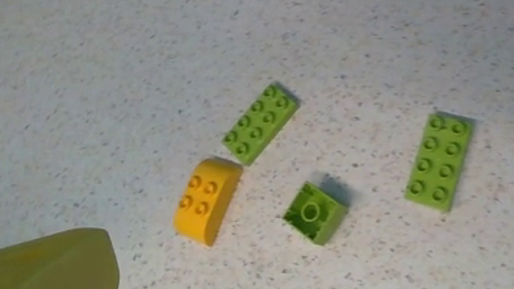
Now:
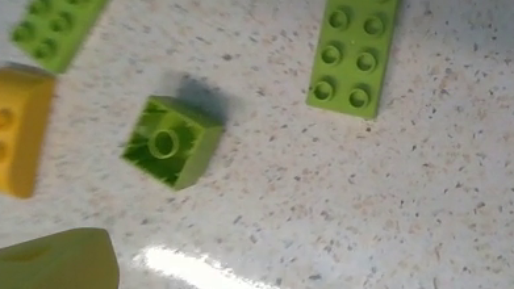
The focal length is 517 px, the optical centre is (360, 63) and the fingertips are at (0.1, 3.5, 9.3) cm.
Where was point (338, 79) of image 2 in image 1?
[426, 182]
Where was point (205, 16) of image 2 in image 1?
[344, 138]
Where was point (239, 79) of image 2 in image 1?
[361, 180]
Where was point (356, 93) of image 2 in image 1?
[437, 192]
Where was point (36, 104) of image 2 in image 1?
[230, 183]
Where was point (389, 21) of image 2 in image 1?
[462, 149]
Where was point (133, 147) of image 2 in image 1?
[289, 214]
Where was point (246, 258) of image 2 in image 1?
out of view
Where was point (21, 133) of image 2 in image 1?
[218, 199]
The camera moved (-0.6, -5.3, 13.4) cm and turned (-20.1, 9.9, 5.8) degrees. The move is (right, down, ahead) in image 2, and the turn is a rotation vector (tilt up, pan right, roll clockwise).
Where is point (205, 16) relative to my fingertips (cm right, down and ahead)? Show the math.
Match in image 1: (344, 138)
Lens distortion: small
Without the rotation = (344, 138) rotated by (20.1, -9.9, -5.8) degrees = (250, -40)
Shift in y = -40 - 16 = -56 px
Pixels from centre = -40 - 63 = -103 px
Depth = (focal length * move down - pixels from centre * move ahead) / shift = (517 * (-5.3) - (-103) * 13.4) / (-56) = (-2740.1 - (-1380.2)) / (-56) = -1359.9 / (-56) = 24.3 cm
Right of the camera = (x - centre x) * depth / focal length = (205 - 360) * 24.3 / 517 = -7.3 cm
Down from the camera = (y - centre y) * depth / focal length = (16 - 63) * 24.3 / 517 = -2.2 cm
From the fingertips = (right, down, depth) - fingertips = (-7.3, -2.2, 24.3) - (0.1, 3.5, 9.3) = (-7.4, -5.7, 15.0) cm
Is that point where the fingertips would close? no
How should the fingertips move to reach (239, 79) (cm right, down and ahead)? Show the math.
Match in image 1: (361, 180)
Lens distortion: small
Without the rotation = (361, 180) rotated by (20.1, -9.9, -5.8) degrees = (273, 0)
Shift in y = 0 - 79 = -79 px
Pixels from centre = 0 - 63 = -63 px
Depth = (focal length * move down - pixels from centre * move ahead) / shift = (517 * (-5.3) - (-63) * 13.4) / (-79) = (-2740.1 - (-844.2)) / (-79) = -1895.9 / (-79) = 24.0 cm
Right of the camera = (x - centre x) * depth / focal length = (239 - 360) * 24.0 / 517 = -5.6 cm
Down from the camera = (y - centre y) * depth / focal length = (79 - 63) * 24.0 / 517 = 0.7 cm
From the fingertips = (right, down, depth) - fingertips = (-5.6, 0.7, 24.0) - (0.1, 3.5, 9.3) = (-5.7, -2.8, 14.7) cm
Is that point where the fingertips would close? no
